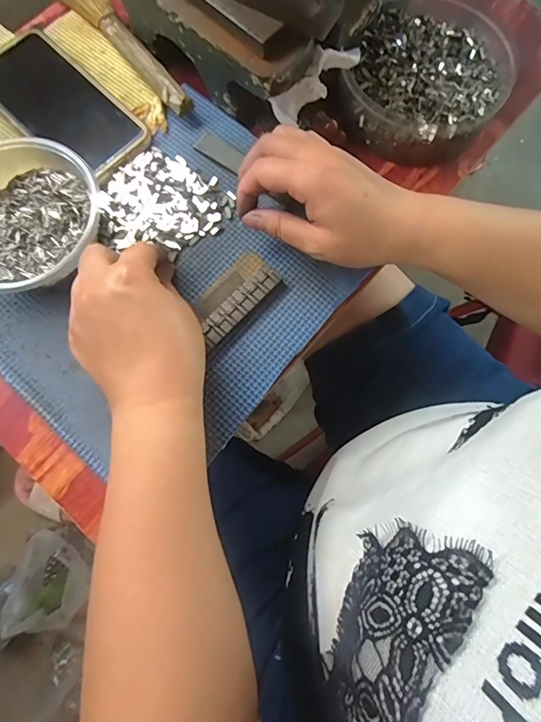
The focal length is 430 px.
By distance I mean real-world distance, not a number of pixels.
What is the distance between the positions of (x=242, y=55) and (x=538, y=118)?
1373 millimetres

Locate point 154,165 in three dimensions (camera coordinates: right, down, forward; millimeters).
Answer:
(-94, -159, 339)

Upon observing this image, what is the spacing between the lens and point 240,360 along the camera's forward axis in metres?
0.317

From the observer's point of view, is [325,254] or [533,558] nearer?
[533,558]

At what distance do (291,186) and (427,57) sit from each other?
0.186 metres

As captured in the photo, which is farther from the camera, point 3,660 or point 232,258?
point 3,660

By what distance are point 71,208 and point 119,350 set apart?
13.6 cm

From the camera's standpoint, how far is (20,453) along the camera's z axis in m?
0.310

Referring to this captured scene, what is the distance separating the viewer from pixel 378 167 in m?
0.366

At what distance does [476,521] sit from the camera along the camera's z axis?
0.197 metres

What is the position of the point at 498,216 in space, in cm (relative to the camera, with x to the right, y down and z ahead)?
(15.7, -10.0, 29.1)

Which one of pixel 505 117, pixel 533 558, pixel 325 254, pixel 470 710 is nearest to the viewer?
pixel 470 710

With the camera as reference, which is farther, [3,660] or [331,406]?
[3,660]

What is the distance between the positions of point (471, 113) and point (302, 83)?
0.135 metres

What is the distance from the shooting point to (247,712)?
23.6cm

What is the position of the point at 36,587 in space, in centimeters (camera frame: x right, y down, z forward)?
(-45.2, 43.5, 84.9)

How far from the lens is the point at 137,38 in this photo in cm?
35.7

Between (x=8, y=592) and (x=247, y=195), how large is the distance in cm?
90.4

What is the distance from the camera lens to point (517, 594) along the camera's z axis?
16.6 cm

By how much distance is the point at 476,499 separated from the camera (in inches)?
8.05

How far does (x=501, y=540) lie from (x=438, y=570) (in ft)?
0.098

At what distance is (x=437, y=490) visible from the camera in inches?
8.95

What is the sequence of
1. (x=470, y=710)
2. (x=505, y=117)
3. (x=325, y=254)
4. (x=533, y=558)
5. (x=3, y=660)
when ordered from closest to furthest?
1. (x=470, y=710)
2. (x=533, y=558)
3. (x=325, y=254)
4. (x=505, y=117)
5. (x=3, y=660)
